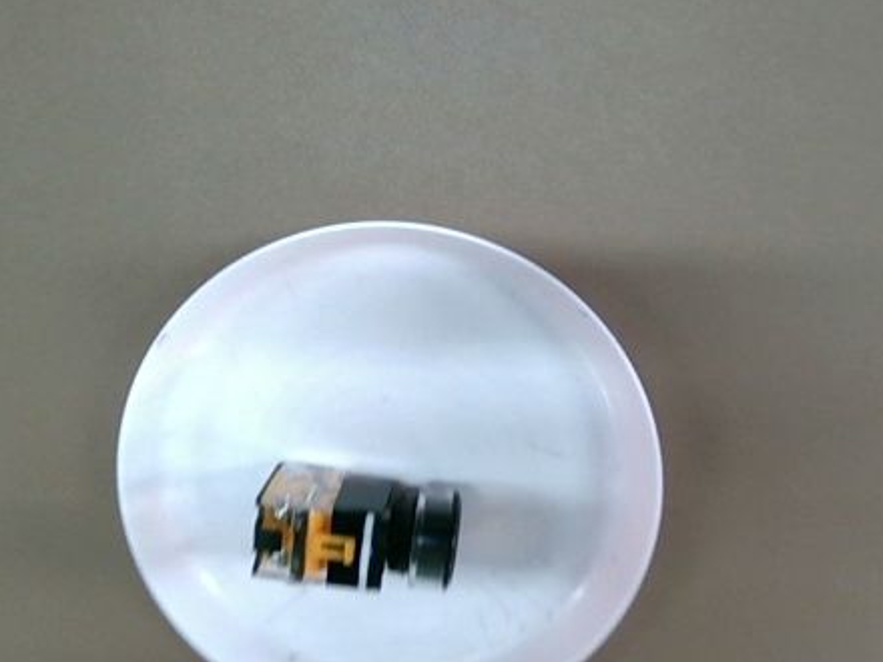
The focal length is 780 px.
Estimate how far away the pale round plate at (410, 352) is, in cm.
26.3
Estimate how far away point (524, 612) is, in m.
0.294
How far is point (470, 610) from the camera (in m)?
0.295
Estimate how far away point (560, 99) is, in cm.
24.9
